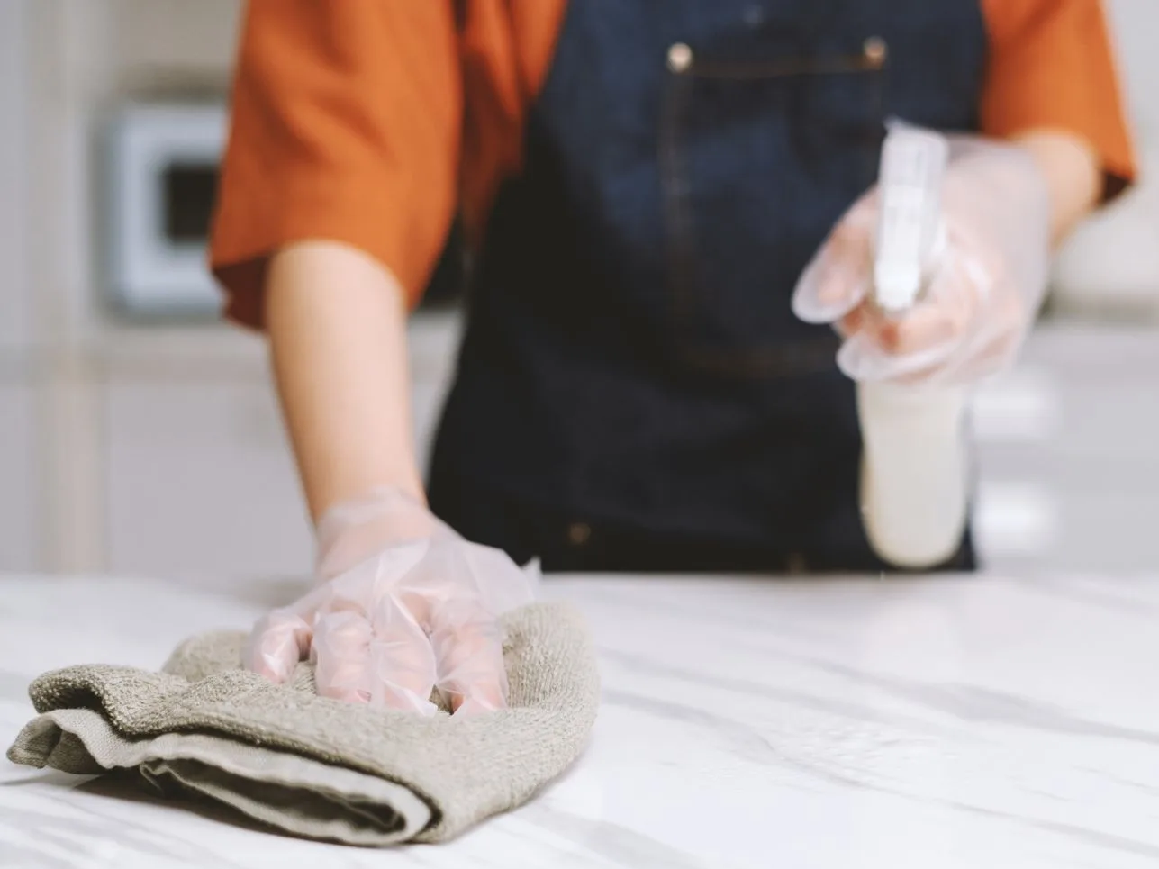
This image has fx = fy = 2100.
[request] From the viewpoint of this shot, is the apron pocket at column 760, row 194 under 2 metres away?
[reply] yep
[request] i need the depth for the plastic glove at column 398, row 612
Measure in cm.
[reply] ~88.2 centimetres
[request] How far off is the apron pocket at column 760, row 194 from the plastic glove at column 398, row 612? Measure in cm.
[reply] ~46.1 centimetres
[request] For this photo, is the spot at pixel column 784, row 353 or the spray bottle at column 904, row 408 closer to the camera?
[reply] the spray bottle at column 904, row 408
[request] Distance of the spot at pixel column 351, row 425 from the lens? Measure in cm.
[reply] ~103.3 centimetres
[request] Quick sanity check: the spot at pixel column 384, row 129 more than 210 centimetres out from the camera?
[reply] nope
